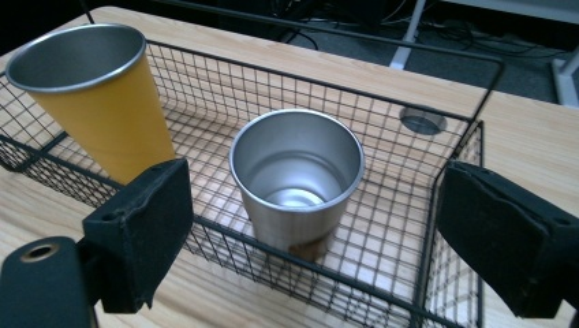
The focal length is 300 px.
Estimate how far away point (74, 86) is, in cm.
17.2
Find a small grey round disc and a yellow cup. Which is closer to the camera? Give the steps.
Small grey round disc: pixel (421, 120), depth ≈ 31.8 cm
Yellow cup: pixel (103, 103), depth ≈ 18.8 cm
Compare the depths: 18.8 < 31.8
Answer: yellow cup
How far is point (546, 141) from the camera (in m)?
0.296
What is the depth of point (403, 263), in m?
0.218
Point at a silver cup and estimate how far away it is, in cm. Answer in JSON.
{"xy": [297, 178], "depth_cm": 23.2}
